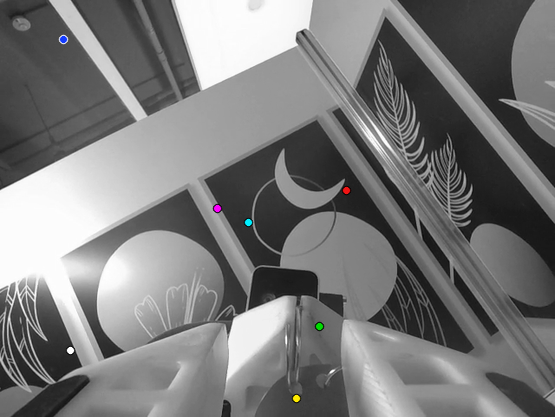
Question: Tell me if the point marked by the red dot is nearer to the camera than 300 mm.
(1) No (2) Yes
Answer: 1

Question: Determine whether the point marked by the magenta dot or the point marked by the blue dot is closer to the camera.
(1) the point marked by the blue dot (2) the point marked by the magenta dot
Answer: 2

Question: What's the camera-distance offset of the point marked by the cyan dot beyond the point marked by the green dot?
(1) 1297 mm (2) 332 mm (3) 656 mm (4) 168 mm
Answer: 3

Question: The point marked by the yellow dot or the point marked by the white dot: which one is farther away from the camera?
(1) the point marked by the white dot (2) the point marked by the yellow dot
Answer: 1

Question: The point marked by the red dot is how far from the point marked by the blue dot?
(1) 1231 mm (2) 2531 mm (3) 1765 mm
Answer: 2

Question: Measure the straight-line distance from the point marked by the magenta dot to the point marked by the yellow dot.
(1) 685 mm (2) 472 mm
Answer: 1

